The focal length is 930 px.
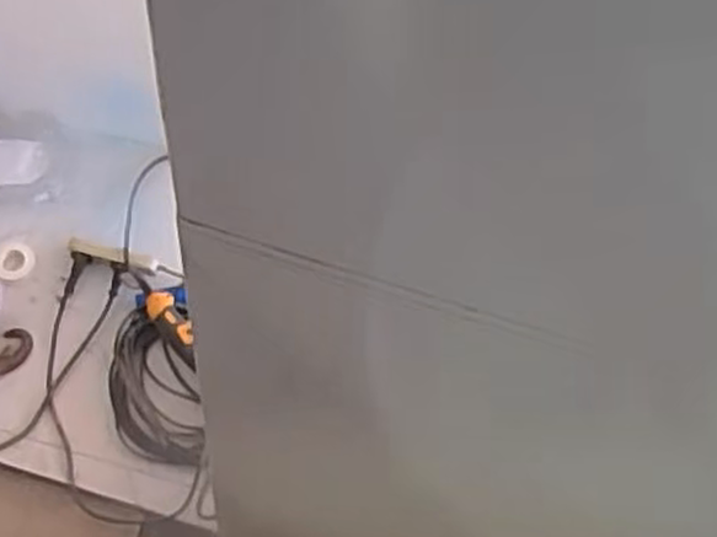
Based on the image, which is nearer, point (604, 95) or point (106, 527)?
point (604, 95)

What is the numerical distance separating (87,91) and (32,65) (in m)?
0.095

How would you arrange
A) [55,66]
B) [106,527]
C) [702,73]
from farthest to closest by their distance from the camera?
[55,66]
[106,527]
[702,73]

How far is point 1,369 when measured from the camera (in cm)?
136.6

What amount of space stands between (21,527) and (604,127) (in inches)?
44.18

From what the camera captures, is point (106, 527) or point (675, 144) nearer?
point (675, 144)

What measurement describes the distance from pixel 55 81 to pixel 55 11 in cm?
12.3

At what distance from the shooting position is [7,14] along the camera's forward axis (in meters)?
1.404

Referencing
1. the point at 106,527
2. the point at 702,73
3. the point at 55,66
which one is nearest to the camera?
the point at 702,73

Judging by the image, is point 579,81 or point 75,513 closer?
point 579,81

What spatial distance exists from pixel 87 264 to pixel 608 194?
106.9 centimetres

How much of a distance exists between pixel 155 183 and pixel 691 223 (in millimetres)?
1096

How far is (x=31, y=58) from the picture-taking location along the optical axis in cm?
145.5

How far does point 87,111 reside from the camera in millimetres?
1511

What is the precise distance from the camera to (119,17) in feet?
4.590

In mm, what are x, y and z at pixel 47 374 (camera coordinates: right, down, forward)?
(-470, 160, 1371)

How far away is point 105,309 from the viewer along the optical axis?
4.593 ft

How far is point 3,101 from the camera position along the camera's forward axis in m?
1.498

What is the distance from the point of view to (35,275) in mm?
1413

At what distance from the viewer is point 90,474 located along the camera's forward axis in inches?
52.07

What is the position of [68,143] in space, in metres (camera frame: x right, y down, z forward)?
(-0.482, -0.208, 1.511)

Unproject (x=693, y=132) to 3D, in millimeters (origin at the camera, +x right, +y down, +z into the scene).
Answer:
(165, -67, 476)

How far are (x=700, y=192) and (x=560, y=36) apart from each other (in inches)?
4.69
